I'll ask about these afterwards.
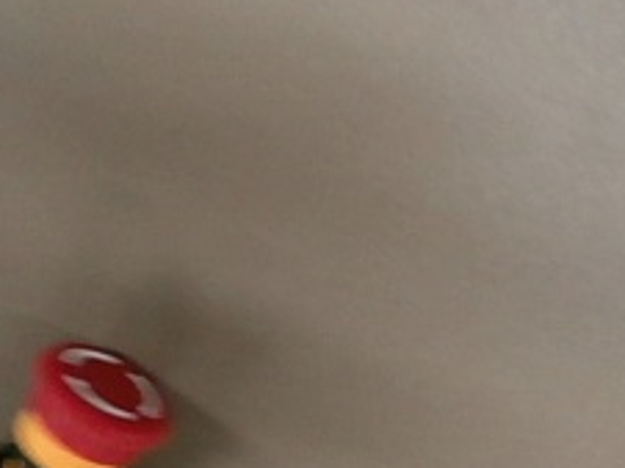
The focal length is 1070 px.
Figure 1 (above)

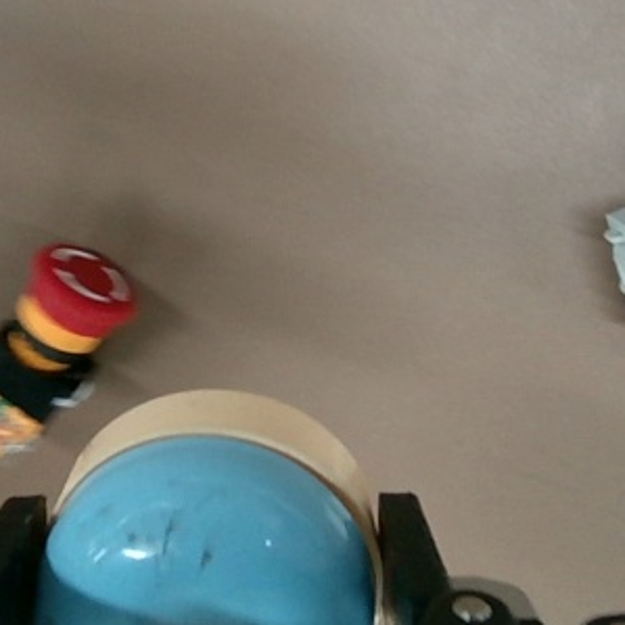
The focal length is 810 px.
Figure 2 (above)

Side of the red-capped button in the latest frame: left.
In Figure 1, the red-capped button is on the left.
